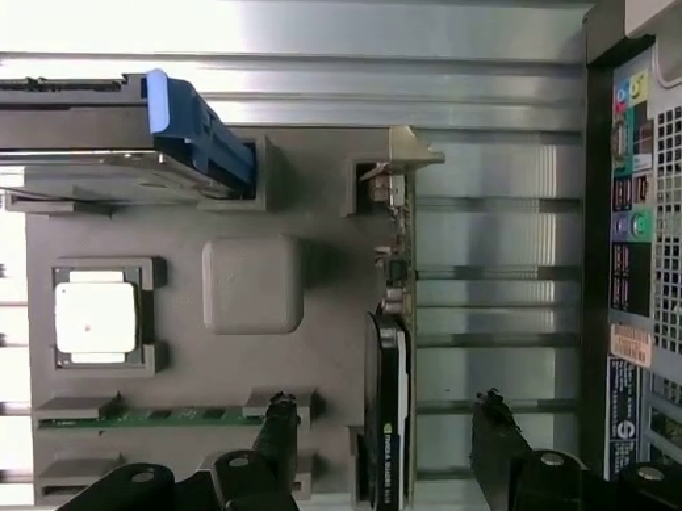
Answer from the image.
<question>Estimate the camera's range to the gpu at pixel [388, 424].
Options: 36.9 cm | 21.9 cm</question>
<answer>21.9 cm</answer>
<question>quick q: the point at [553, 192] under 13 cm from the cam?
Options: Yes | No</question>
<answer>No</answer>
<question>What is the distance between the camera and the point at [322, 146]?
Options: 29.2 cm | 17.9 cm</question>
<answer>29.2 cm</answer>
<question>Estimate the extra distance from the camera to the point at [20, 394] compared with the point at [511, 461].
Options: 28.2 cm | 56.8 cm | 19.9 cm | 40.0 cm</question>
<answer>19.9 cm</answer>
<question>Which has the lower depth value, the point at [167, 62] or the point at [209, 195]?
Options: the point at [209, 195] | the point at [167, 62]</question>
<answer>the point at [209, 195]</answer>
